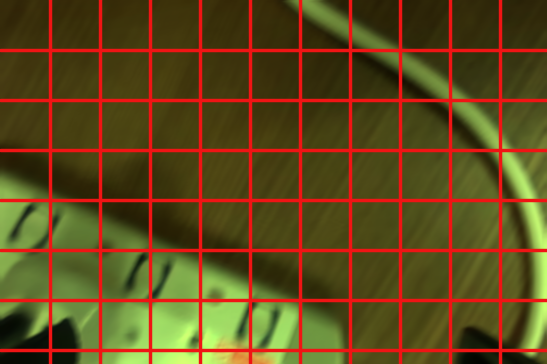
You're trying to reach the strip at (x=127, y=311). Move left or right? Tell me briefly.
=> To bring the tool in line with the strip at (x=127, y=311), nudge it left.
